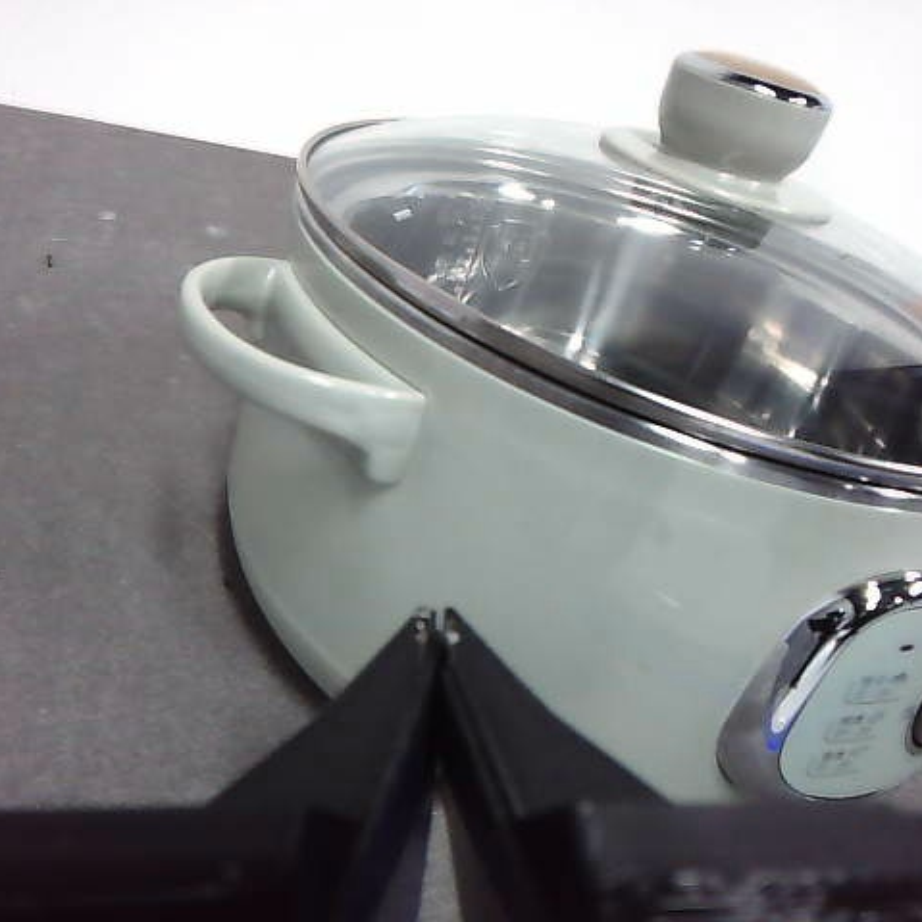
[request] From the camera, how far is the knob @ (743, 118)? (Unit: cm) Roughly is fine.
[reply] 24
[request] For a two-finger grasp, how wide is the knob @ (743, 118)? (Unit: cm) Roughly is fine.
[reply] 4
